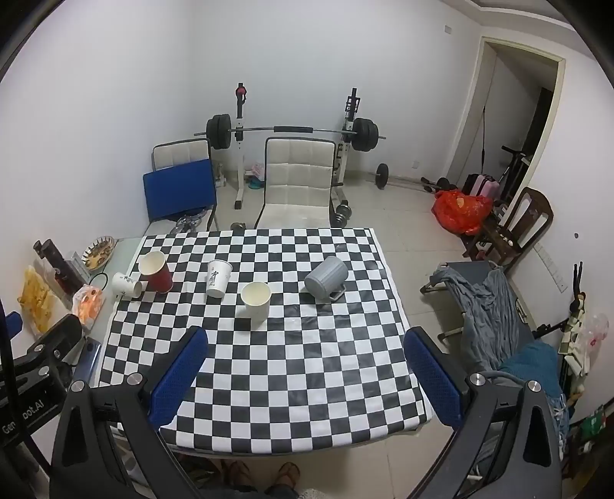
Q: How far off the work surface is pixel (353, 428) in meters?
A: around 0.000 m
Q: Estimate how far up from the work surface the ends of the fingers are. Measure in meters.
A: around 0.438 m
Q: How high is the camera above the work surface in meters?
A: around 0.558 m
